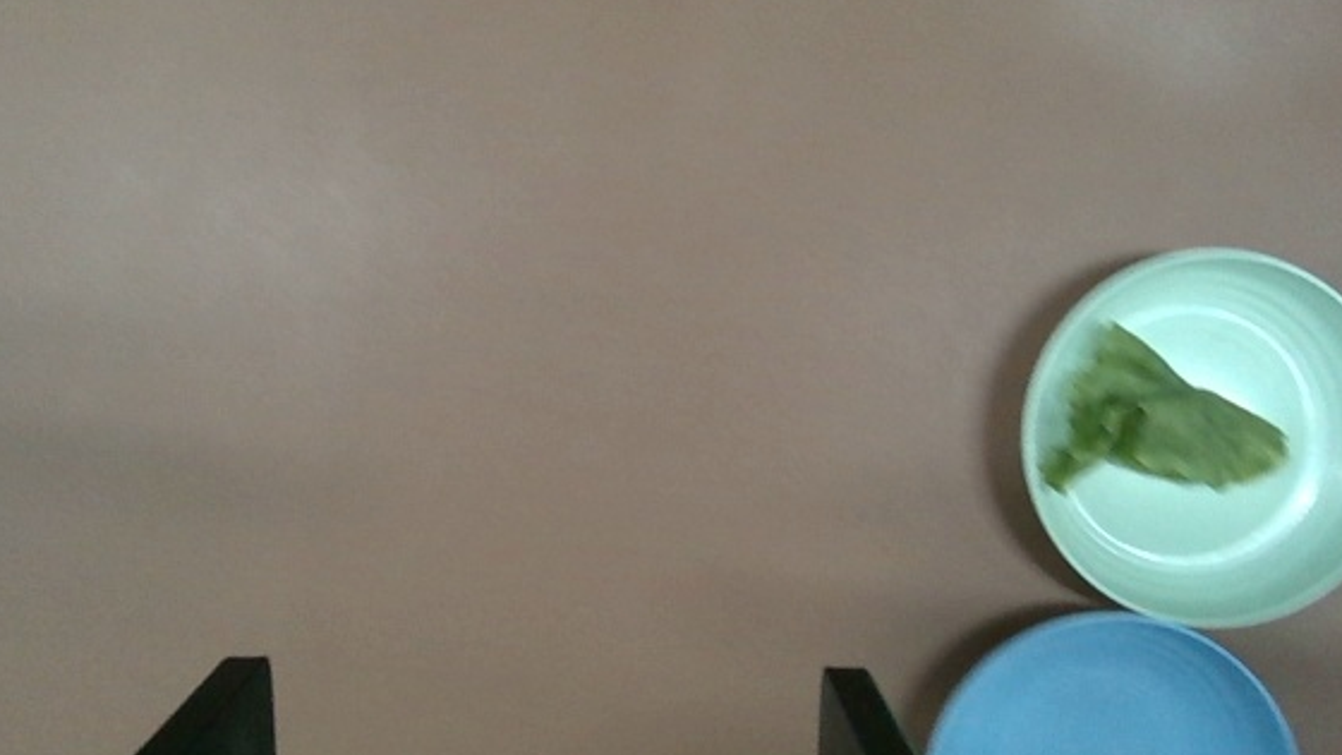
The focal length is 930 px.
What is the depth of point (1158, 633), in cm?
49.0
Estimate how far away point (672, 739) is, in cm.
51.1
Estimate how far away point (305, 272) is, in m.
0.511
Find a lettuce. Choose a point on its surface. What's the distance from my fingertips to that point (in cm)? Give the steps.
Where the fingertips would meet: pixel (548, 711), depth ~ 16.4 cm
Lettuce: pixel (1163, 427), depth ~ 47.6 cm
Forward = object depth - fingertip depth = 47.6 - 16.4 = 31.2 cm
Right of the fingertips ~ 29.8 cm
Down from the fingertips ~ -2.7 cm
Distance = sqrt(forward**2 + right**2 + down**2) = sqrt(31.2**2 + 29.8**2 + (-2.7)**2) = 43.2 cm
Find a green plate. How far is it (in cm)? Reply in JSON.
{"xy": [1271, 542], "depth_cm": 49.5}
